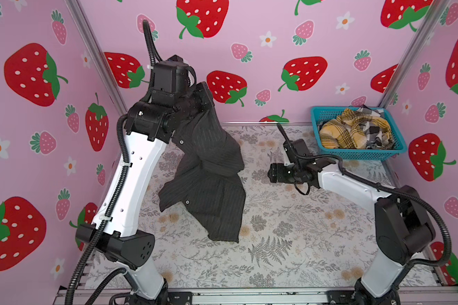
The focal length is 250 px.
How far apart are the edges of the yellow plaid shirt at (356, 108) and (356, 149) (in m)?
0.23
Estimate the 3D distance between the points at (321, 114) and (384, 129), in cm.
27.0
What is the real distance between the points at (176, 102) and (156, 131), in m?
0.10
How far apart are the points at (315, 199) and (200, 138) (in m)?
0.51
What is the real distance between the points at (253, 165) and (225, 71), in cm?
41.2
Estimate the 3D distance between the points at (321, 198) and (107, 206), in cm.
78.0
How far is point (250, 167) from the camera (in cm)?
107.9
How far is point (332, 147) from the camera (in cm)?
102.5
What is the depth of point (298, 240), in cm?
88.0
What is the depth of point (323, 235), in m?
0.89
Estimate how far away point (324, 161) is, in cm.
68.6
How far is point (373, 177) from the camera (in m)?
1.05
